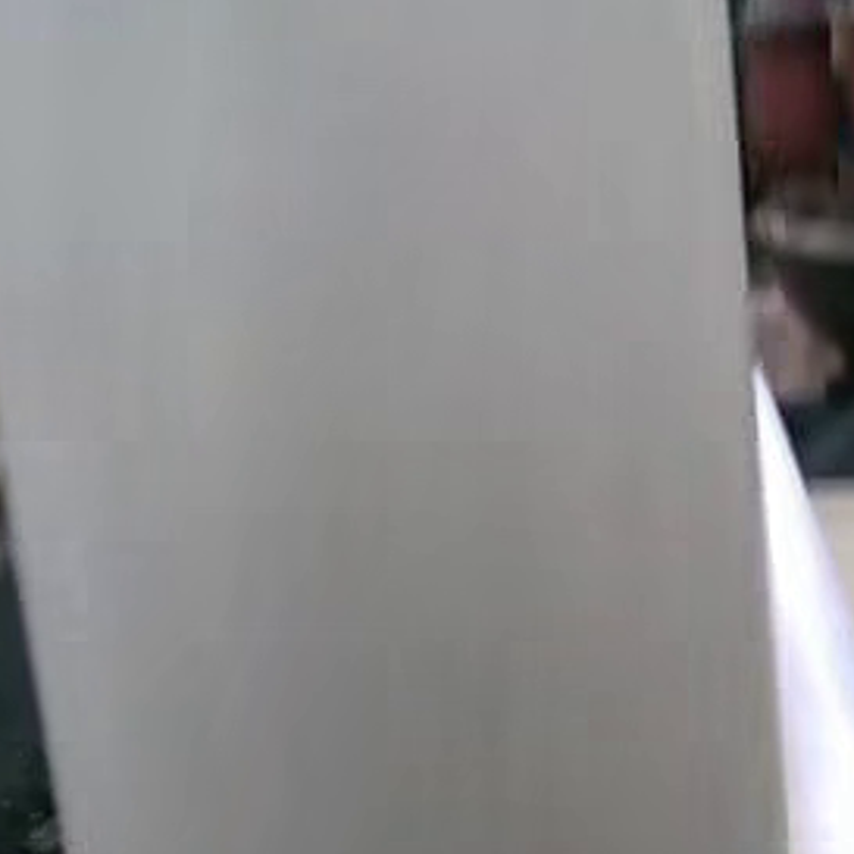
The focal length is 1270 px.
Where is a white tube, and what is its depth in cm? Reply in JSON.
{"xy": [342, 139], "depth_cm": 5.3}
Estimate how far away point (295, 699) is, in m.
0.06
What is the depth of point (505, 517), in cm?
5.6
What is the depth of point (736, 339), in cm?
6.2
